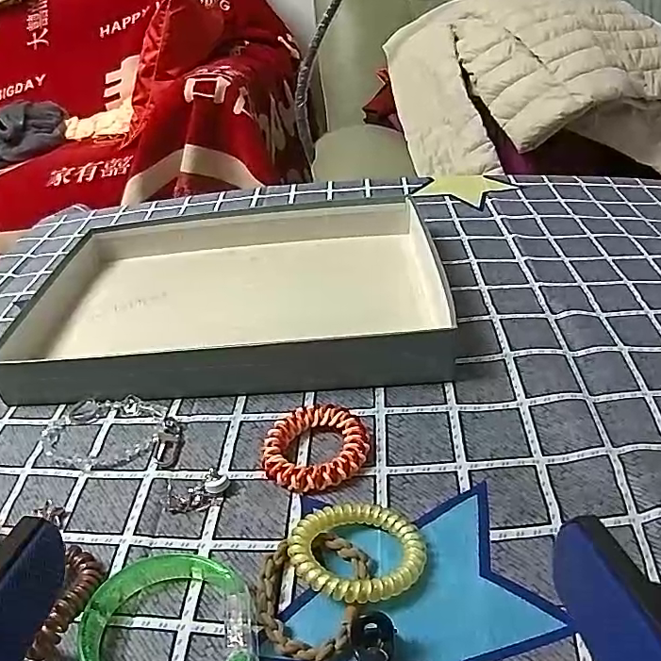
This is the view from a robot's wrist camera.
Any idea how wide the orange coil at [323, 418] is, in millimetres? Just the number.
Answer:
54
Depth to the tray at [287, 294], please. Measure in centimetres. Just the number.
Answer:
42.0
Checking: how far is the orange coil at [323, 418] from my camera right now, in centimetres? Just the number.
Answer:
29.8
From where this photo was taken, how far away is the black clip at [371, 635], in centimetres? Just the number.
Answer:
18.7
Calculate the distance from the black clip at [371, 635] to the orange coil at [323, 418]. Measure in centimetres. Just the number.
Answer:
13.0
